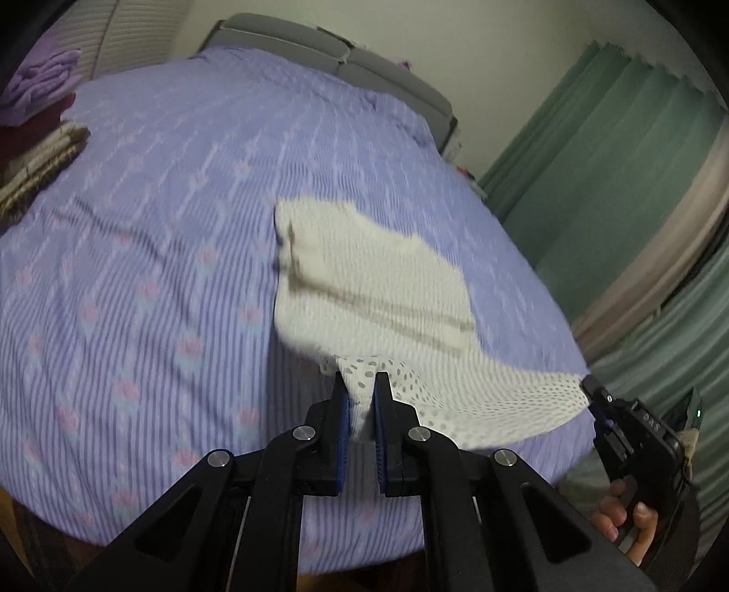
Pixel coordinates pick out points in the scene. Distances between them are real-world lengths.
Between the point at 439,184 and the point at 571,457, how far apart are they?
81.0 centimetres

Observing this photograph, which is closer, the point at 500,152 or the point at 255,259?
the point at 255,259

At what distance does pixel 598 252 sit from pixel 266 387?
1.762m

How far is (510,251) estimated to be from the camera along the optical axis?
776 millimetres

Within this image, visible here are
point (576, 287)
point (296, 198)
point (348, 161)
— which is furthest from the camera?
point (576, 287)

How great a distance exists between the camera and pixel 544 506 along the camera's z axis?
4.5cm

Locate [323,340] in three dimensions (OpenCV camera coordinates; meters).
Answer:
(-0.034, 0.027, 0.251)

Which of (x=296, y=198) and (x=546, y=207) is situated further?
(x=546, y=207)

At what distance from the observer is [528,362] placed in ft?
1.433

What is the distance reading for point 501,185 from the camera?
6.276 feet

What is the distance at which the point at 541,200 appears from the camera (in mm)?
1537

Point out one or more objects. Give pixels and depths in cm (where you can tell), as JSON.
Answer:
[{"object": "grey headboard", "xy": [328, 48]}, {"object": "cream polka-dot garment", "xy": [378, 292], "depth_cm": 31.5}, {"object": "lilac striped bedspread", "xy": [151, 255], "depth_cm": 20.6}]

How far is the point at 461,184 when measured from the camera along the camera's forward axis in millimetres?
1042

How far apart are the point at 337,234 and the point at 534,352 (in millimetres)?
430

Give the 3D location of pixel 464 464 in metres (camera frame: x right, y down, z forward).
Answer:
(0.029, 0.043, 0.066)

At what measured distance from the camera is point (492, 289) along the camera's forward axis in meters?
0.514

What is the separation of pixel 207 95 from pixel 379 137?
578mm

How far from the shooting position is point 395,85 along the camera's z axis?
1.415m
